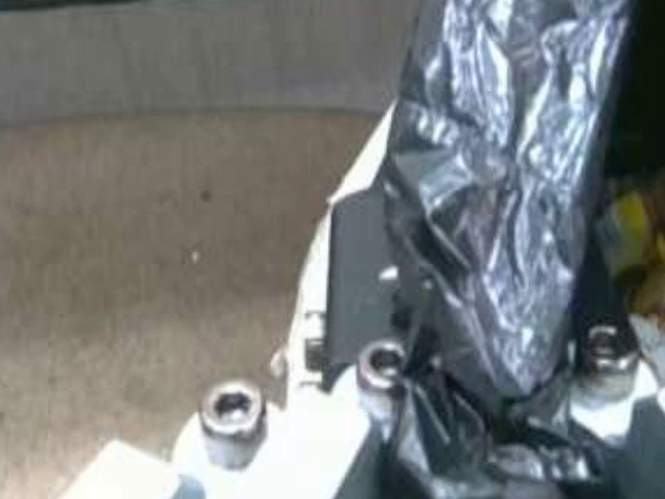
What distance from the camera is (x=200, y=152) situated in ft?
2.07

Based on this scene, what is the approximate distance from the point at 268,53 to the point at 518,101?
1.719 feet

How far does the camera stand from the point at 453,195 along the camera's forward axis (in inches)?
4.01

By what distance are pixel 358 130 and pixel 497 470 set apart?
1.787 feet

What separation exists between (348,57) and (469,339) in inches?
20.67

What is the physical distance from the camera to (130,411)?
519 millimetres

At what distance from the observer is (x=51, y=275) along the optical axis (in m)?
0.58

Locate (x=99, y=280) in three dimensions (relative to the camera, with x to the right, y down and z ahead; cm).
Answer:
(-17.2, 1.8, 57.4)

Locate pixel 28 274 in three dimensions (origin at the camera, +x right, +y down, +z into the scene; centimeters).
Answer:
(-22.8, 1.4, 58.1)

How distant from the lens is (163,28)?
59.4 cm

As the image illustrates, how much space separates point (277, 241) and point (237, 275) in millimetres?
36

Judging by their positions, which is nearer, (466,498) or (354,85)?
(466,498)

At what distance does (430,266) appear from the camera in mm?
103

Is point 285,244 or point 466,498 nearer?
point 466,498

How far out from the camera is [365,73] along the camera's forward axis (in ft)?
2.04

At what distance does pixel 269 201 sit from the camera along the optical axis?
23.51 inches

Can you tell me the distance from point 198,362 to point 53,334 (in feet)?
0.36

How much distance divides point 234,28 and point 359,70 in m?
0.10

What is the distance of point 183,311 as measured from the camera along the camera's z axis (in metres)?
0.55

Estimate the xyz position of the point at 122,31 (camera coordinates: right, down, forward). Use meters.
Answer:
(-0.164, -0.128, 0.597)
